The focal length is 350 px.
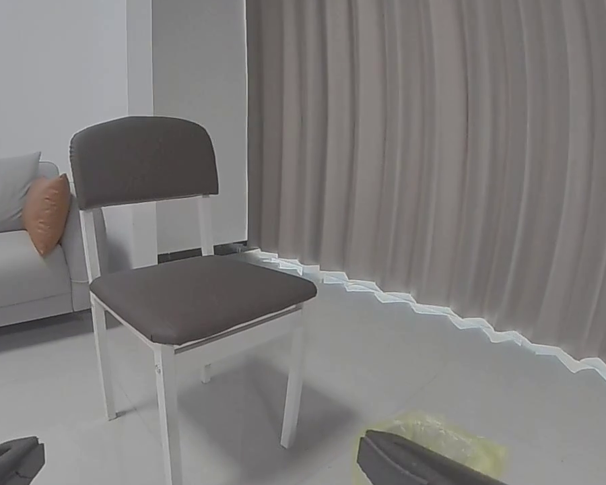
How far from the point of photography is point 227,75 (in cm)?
240.4

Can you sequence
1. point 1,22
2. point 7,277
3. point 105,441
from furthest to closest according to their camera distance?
point 1,22
point 7,277
point 105,441

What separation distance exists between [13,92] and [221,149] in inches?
55.56

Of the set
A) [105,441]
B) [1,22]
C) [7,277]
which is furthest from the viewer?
[1,22]

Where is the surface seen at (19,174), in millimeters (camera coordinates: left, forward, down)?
(1303, 1267, -359)

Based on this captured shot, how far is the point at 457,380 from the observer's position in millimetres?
1199

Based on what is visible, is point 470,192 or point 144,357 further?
point 470,192

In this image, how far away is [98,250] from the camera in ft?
3.865

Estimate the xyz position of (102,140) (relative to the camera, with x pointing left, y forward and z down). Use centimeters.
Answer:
(42.7, 66.9, -23.7)

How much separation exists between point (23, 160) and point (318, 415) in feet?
5.558

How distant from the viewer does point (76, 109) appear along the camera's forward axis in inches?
63.69

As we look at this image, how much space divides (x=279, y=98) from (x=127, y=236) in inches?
59.35

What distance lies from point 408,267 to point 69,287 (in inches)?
65.43

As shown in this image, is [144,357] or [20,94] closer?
[144,357]

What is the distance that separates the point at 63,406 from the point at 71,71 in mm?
1813

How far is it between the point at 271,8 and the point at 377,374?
240.8 cm

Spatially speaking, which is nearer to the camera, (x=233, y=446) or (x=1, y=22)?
(x=233, y=446)

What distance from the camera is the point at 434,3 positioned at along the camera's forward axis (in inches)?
61.40

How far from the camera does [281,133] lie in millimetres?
2372

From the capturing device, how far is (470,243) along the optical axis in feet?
5.443

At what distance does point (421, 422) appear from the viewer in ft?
2.085

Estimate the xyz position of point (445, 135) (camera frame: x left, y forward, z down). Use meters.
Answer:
(-0.696, 1.672, -0.506)

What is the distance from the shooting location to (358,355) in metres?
1.324
